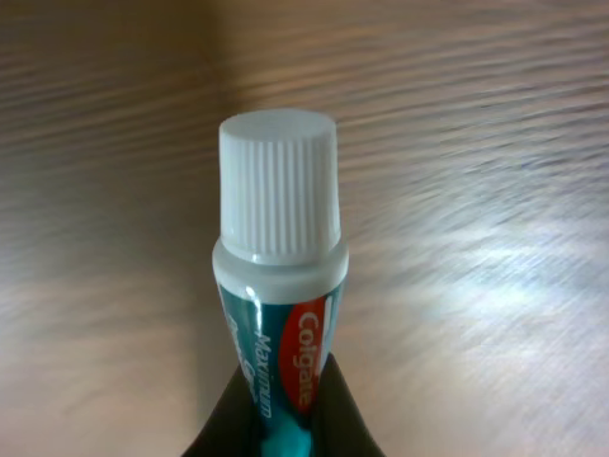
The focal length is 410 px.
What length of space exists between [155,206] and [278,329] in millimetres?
60

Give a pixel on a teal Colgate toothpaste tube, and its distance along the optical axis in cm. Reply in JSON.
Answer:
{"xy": [281, 292], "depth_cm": 5.9}

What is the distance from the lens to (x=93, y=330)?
4.93 inches

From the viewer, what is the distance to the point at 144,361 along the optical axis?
0.431 feet

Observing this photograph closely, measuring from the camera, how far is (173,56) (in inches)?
3.45

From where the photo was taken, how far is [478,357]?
12.9 cm

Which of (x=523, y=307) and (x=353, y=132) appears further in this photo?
(x=523, y=307)

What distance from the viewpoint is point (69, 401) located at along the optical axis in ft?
0.47

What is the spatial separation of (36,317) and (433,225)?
0.399 feet

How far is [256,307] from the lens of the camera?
2.36 inches

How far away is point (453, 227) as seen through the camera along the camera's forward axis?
0.353 ft

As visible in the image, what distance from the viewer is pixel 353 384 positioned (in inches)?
5.31

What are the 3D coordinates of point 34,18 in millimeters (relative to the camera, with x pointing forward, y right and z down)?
(84, -58, -45)

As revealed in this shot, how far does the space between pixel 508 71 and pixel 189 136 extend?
0.07 m

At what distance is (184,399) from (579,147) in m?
0.14

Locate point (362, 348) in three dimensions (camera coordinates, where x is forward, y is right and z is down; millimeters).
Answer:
(128, 17, 37)

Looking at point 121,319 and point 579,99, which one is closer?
point 579,99
